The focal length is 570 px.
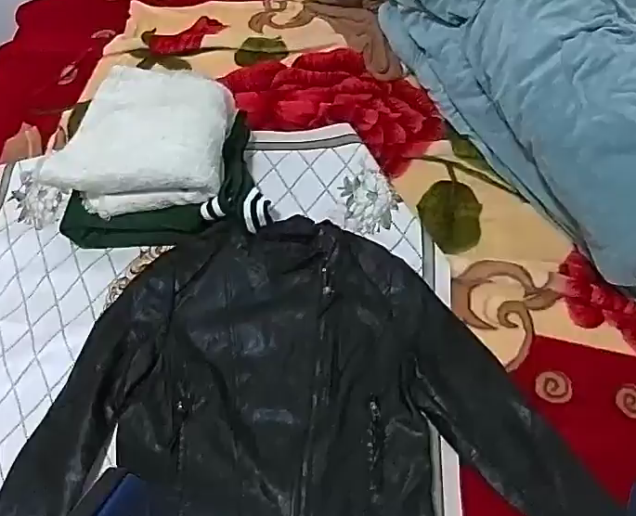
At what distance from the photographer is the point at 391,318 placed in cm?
96.8

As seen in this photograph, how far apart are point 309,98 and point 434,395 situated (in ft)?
2.595

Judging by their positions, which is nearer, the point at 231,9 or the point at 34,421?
the point at 34,421

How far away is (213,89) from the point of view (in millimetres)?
1101

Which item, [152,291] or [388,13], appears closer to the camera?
[152,291]

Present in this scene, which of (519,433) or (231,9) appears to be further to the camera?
(231,9)

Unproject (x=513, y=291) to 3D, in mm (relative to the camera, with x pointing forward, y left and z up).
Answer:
(1046, -373, -62)

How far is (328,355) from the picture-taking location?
92.9 centimetres

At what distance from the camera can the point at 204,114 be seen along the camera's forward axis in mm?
1059

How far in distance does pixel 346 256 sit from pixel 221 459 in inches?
16.63

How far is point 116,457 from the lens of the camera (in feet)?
2.789

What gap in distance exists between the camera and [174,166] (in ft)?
3.261

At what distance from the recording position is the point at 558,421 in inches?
34.72

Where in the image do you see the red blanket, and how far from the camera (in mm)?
[635,412], 883 mm

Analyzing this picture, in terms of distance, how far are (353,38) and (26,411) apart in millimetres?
1221

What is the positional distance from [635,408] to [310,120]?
0.934 meters

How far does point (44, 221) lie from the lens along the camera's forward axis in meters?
1.135

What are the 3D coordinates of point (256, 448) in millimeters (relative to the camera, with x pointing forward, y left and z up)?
(838, 98, -290)
